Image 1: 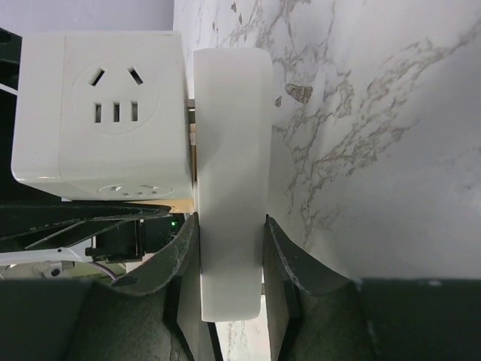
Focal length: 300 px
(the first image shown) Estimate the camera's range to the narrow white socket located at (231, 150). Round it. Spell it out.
Eleven centimetres
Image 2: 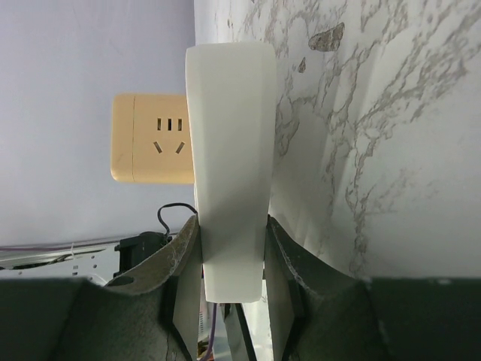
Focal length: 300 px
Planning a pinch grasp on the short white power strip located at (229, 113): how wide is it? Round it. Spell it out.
Three centimetres
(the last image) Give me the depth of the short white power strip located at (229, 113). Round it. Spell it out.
Ten centimetres
